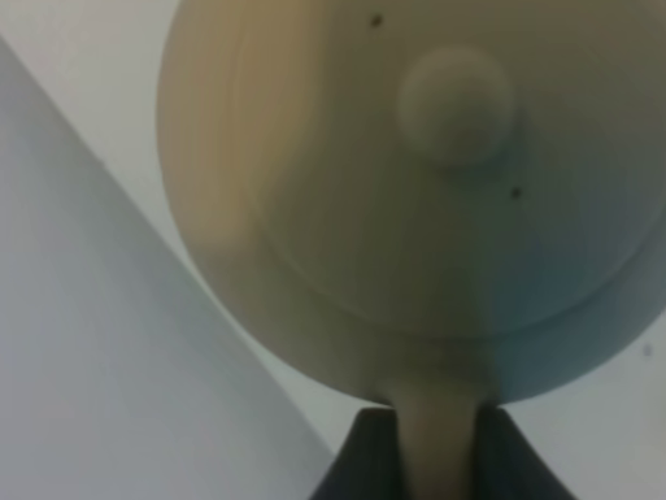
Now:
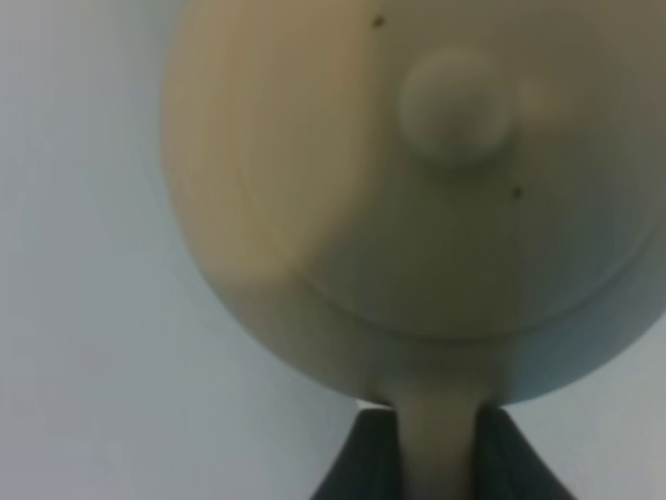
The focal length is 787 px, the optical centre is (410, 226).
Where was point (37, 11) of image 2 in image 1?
out of view
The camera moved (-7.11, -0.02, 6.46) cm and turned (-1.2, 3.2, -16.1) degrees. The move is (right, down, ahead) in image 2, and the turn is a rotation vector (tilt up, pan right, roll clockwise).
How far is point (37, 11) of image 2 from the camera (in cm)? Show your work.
In image 1: out of view, so can't triangulate
Depth by eye ≈ 30.4 cm
